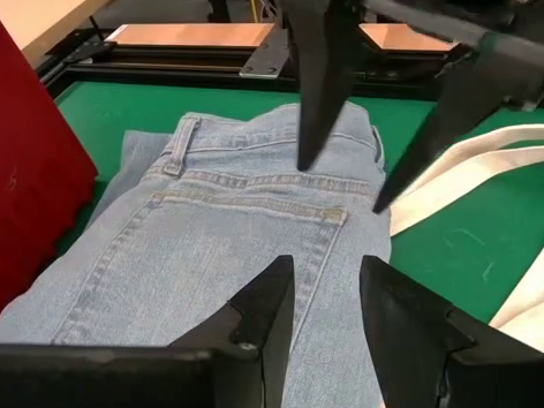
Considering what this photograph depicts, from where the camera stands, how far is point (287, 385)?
0.613ft

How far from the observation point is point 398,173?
0.159 meters

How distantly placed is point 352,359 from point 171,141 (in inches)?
9.67

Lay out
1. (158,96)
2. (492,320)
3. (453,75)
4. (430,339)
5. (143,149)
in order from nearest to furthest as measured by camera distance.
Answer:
1. (430,339)
2. (453,75)
3. (492,320)
4. (143,149)
5. (158,96)

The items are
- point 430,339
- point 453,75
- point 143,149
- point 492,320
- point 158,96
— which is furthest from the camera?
point 158,96

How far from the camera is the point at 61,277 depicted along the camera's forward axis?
236 millimetres

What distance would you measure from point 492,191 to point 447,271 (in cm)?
8.7

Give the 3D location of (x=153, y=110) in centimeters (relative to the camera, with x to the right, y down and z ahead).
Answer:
(-14.3, -11.4, 45.6)

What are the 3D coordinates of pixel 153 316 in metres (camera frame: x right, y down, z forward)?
(-0.068, 0.065, 0.215)

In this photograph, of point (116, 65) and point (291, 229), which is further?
point (116, 65)

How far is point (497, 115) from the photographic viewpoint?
0.359 metres

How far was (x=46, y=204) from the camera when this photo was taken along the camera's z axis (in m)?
0.320

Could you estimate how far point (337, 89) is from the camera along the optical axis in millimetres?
181

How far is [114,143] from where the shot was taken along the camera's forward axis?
0.426m

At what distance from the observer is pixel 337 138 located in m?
0.295

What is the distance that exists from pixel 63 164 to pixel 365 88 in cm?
31.0

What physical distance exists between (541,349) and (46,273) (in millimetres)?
311

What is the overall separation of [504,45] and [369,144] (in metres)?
0.172

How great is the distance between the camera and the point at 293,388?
186 millimetres

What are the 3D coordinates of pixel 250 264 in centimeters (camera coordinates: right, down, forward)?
(-1.3, 3.8, 23.3)

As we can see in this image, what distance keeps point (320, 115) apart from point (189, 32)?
1.556 feet

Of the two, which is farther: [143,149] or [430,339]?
[143,149]

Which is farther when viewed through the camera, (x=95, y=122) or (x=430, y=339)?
(x=95, y=122)
